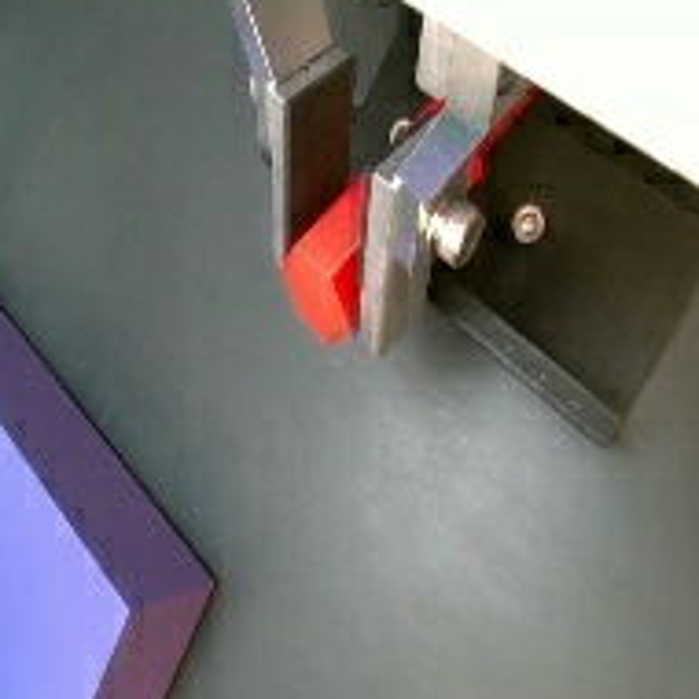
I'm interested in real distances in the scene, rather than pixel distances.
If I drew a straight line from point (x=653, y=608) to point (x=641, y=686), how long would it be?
The straight-line distance between point (x=653, y=608) and point (x=641, y=686) is 0.7 in.
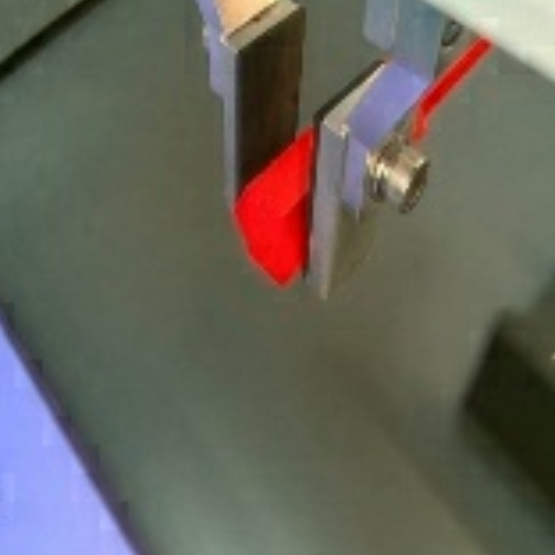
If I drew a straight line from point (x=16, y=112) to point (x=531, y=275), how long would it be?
The straight-line distance between point (x=16, y=112) and point (x=531, y=275) is 10.6 in.
